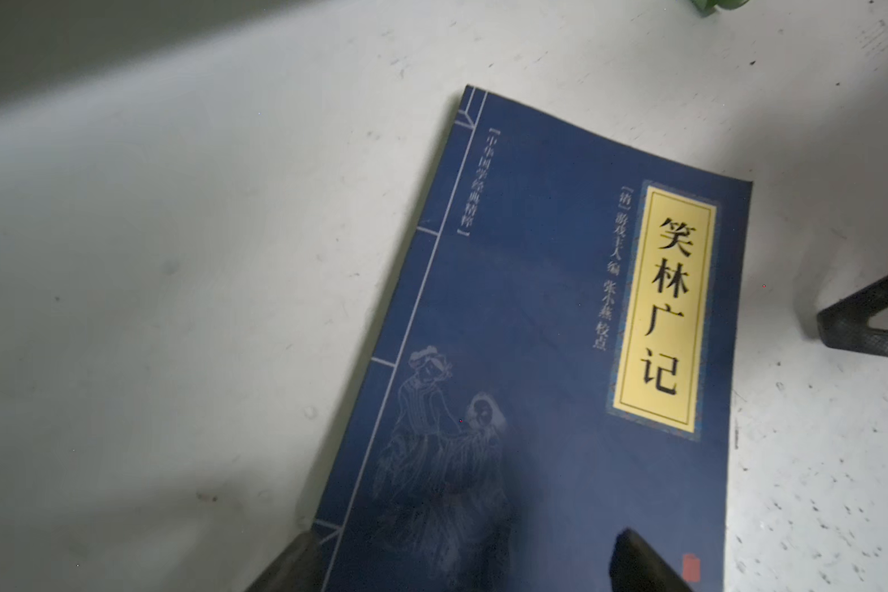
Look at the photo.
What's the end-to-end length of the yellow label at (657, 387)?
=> 9.0 cm
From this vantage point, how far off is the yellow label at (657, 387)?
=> 13.9 cm
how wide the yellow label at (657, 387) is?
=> 3.1 cm
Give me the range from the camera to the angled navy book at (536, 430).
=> 13.0 cm
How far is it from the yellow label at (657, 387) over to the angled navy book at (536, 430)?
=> 4.8 cm
